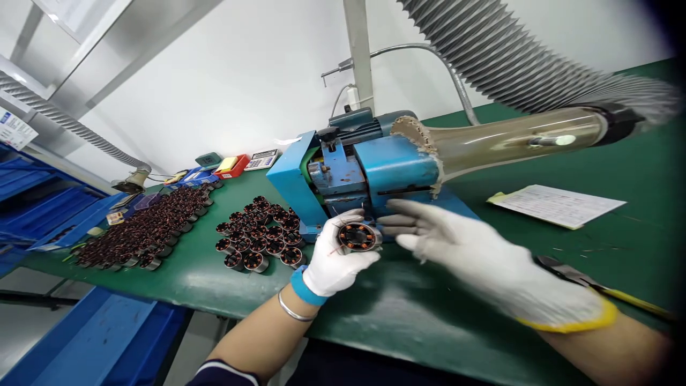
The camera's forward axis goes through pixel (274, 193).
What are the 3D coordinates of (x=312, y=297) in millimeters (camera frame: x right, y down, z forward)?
(48, 177, 216)

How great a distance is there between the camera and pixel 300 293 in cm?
22.1

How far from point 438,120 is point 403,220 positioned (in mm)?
721

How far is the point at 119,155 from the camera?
98.3 centimetres

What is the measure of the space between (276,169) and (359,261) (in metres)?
0.18

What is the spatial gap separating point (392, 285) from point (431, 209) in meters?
0.28

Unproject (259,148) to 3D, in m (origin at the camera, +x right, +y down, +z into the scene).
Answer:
(-0.082, -0.327, 0.952)

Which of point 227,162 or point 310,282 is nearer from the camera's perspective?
point 310,282

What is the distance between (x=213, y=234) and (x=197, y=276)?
0.18 metres

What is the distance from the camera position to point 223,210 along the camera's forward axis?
70.0cm

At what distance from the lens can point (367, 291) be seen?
1.164ft

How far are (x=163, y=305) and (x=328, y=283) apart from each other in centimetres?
53.0

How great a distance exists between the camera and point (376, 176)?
0.22 meters

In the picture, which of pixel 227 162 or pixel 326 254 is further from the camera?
pixel 227 162

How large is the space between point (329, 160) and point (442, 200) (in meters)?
0.20

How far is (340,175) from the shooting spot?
0.26 meters

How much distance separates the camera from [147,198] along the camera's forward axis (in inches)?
39.46

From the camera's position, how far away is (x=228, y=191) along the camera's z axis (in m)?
0.82

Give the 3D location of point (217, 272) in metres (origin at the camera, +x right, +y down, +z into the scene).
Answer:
(-0.141, 0.262, 0.418)

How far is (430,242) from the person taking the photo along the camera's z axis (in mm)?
159
